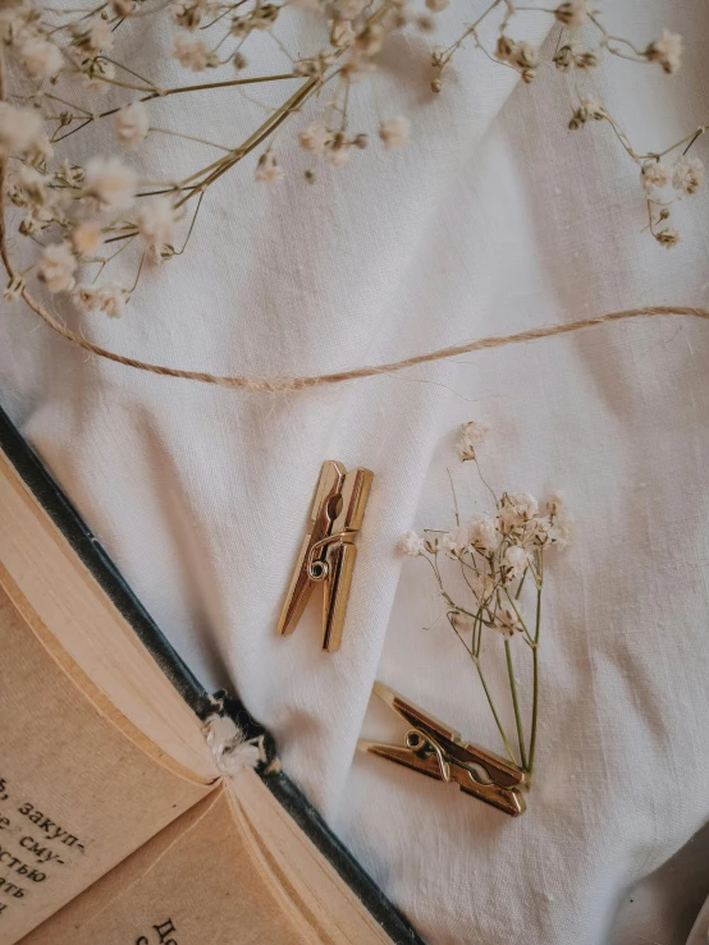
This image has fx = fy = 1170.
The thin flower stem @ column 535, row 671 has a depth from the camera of 18 centimeters.
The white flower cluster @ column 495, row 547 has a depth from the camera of 18 centimeters.
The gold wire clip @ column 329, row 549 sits 19 centimeters from the camera.
